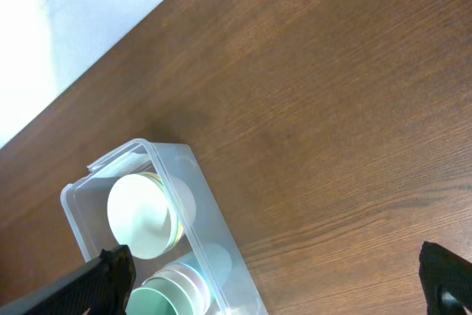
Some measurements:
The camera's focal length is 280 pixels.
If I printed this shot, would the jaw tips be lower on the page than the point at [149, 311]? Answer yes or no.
no
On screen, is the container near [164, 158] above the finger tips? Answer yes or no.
yes
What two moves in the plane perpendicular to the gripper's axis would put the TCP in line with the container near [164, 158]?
left: 13.6 cm and down: 8.1 cm
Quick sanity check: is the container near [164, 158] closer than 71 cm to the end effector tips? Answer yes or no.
yes
